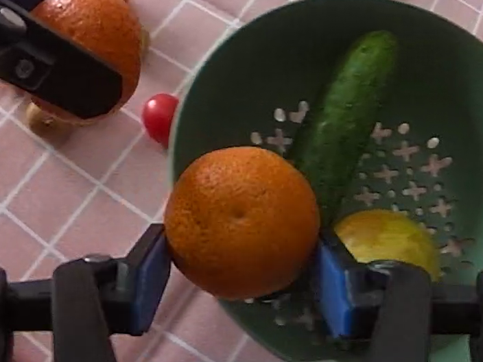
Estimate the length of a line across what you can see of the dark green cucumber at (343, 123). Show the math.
Physical size: about 3.3 cm
Edges: (310, 109), (371, 135)
Size in the image = sqrt((371 - 310)^2 + (135 - 109)^2) = 66 px
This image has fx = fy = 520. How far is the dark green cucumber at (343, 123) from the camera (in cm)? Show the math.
Depth = focal length * physical size / size in the image = 520 * 3.3 / 66 = 26.0 cm
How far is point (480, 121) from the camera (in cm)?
27.0
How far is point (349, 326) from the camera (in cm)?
9.4
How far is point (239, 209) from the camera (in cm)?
12.4
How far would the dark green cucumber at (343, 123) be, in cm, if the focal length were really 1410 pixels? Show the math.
Depth = focal length * physical size / size in the image = 1410 * 3.3 / 66 = 70.5 cm
